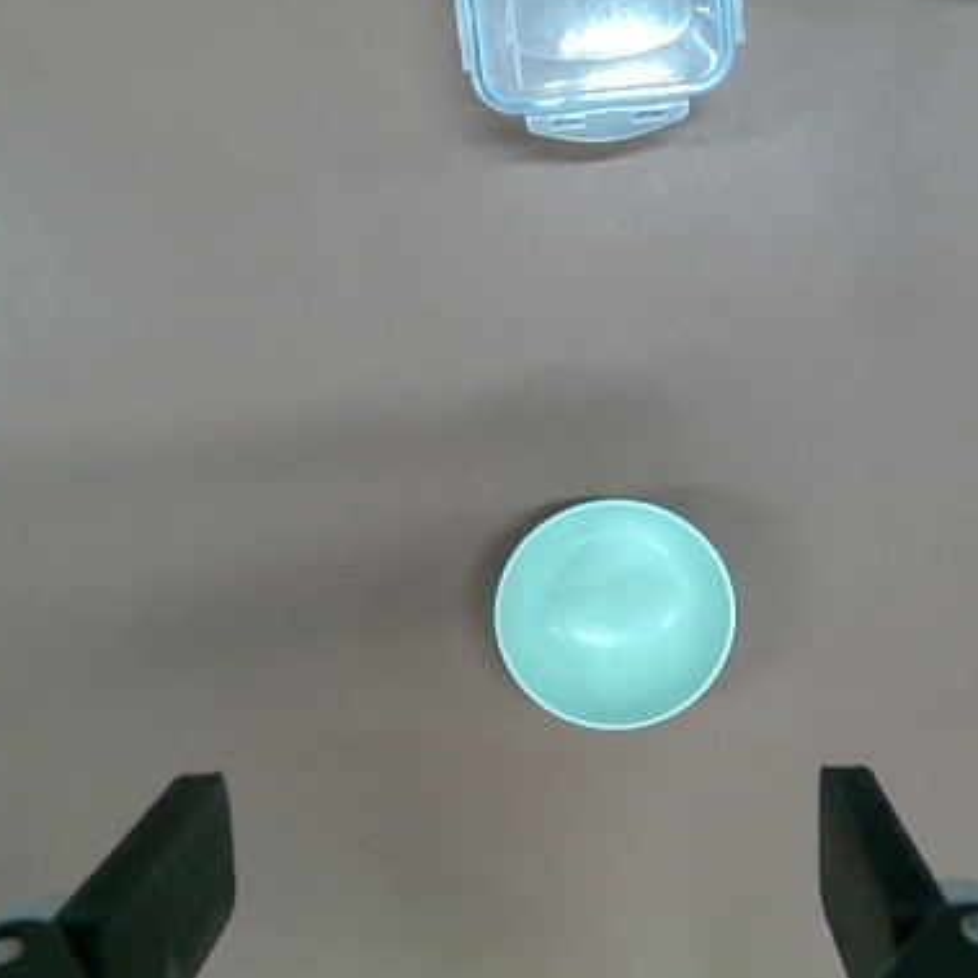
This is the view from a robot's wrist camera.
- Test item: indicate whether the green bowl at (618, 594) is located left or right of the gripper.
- Right.
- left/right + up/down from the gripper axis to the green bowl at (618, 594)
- Right by 30 millimetres; down by 93 millimetres.
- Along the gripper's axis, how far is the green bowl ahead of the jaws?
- 429 millimetres.
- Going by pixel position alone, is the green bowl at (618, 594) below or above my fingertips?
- Above.
